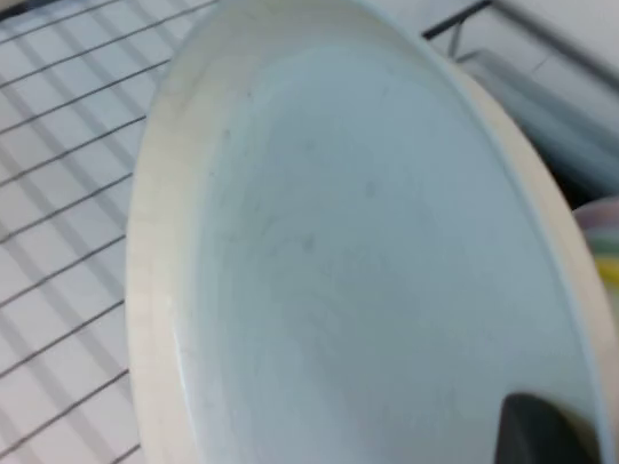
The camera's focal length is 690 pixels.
Of pixel column 45, row 134 and pixel column 106, row 424, the lower depth value goes to pixel column 106, row 424.
The distance between the camera and pixel column 32, row 325 comes out to 53 cm.
Looking through the camera, pixel column 539, row 119 is about 64 cm away.
Pixel column 34, row 364 has a depth from the camera of 51 cm.
In camera coordinates, pixel column 98, row 90 has a depth of 67 cm.
